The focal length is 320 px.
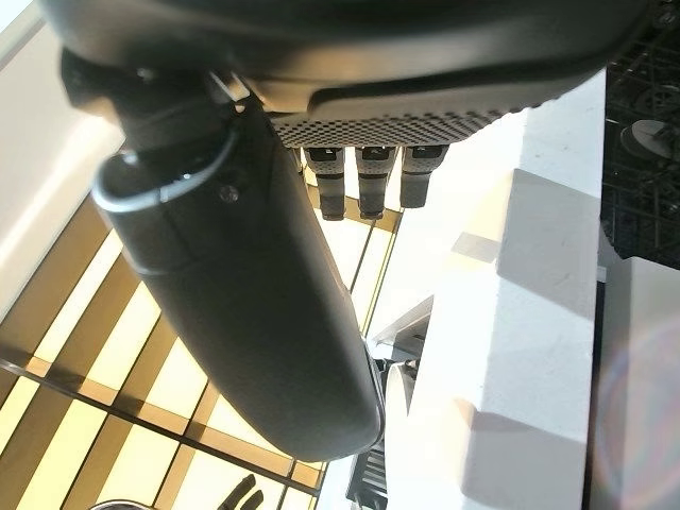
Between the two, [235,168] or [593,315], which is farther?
[593,315]

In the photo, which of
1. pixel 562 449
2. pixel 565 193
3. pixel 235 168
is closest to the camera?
pixel 235 168

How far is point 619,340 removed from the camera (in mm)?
120

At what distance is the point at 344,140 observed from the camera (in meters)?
0.09

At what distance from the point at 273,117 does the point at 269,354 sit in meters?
0.05

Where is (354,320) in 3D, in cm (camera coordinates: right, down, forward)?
(0.4, 1.3, 7.6)

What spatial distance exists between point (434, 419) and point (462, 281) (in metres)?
0.07

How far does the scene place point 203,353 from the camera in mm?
62

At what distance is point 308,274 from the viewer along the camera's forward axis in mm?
61

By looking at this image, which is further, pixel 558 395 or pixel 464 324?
pixel 464 324

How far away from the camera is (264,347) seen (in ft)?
0.20

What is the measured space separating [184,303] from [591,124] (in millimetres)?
193

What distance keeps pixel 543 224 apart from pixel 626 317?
46 mm

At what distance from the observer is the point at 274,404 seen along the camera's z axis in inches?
2.71

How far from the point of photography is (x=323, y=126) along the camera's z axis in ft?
0.24

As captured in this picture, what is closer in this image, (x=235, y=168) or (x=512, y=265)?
(x=235, y=168)

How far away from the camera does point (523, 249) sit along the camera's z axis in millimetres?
133

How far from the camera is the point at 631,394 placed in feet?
0.37

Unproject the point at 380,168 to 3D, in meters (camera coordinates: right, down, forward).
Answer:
(0.018, -0.041, 0.139)

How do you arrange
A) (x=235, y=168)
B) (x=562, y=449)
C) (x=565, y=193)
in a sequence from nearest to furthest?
(x=235, y=168) → (x=562, y=449) → (x=565, y=193)

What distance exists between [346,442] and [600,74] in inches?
8.44

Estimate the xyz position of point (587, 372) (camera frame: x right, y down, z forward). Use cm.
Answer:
(8.4, 3.7, 10.9)

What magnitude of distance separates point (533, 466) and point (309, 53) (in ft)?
0.41
